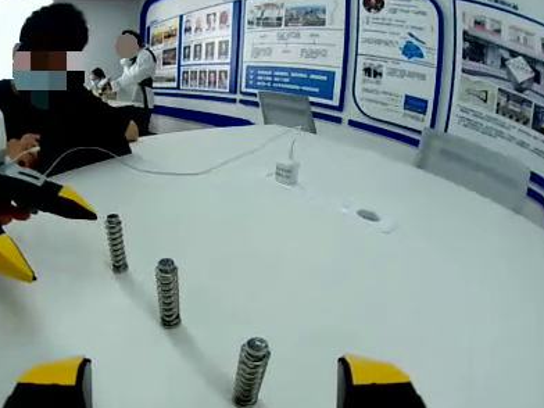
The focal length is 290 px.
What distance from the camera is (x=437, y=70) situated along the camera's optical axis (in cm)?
161.2

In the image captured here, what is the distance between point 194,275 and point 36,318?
152mm

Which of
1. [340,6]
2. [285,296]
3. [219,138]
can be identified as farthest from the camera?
[340,6]

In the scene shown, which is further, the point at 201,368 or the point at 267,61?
the point at 267,61

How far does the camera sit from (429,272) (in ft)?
1.060

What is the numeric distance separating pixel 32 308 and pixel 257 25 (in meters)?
2.939

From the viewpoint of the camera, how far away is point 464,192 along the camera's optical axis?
753 mm

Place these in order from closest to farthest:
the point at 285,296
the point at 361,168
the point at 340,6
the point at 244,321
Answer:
the point at 244,321 < the point at 285,296 < the point at 361,168 < the point at 340,6

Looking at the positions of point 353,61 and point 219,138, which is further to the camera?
point 353,61

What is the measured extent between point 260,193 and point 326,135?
2035 mm

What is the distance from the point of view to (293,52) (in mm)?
2329

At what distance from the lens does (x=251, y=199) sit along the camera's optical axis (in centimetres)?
45.2

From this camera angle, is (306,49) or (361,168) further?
(306,49)

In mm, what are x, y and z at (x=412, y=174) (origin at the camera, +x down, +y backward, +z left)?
(-92, -804, -424)

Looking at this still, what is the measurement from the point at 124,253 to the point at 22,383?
0.675 ft

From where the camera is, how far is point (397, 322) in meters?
0.237

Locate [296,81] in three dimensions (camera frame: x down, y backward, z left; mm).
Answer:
(-1065, -2403, -245)

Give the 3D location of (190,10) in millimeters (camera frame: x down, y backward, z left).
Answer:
(-2459, -3003, 880)

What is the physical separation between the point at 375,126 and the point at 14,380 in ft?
7.519

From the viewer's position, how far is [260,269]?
288 millimetres

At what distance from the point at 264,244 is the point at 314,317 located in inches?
4.67

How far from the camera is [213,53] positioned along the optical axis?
295.9cm

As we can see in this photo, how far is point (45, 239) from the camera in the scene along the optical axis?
268 millimetres
